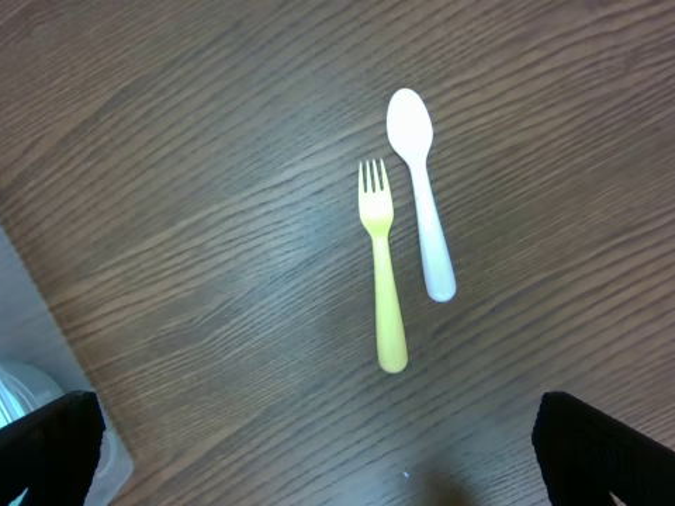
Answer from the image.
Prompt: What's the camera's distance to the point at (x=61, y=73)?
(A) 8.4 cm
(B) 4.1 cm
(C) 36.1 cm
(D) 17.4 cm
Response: (C) 36.1 cm

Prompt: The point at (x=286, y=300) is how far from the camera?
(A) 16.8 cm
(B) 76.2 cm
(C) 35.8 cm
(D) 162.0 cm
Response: (C) 35.8 cm

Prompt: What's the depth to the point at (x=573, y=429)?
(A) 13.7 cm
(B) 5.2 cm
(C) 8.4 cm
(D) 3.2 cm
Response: (C) 8.4 cm

